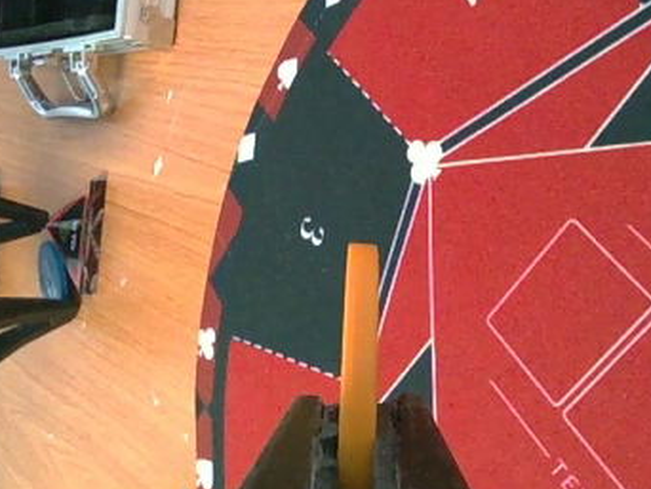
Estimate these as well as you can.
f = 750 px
Query: How far off is pixel <84, 84> from whoever took this picture, in cm? No need to be exact.
Result: roughly 42 cm
Query: How far off is pixel <67, 111> from whoever took this picture, in cm? No need to be exact.
Result: roughly 46 cm
Query: How far off is pixel <632, 377> from whoever took this picture, in cm? No need to be exact.
Result: roughly 21 cm
Query: How far off is pixel <183, 94> from whoever took this picture, in cm? No need to be exact.
Result: roughly 39 cm
Query: How far off is pixel <431, 181> from whoever took this picture, in cm? No need to be exact.
Result: roughly 26 cm
Query: How far off is pixel <556, 65> from whoever took this picture, in cm? No need to be exact.
Result: roughly 22 cm
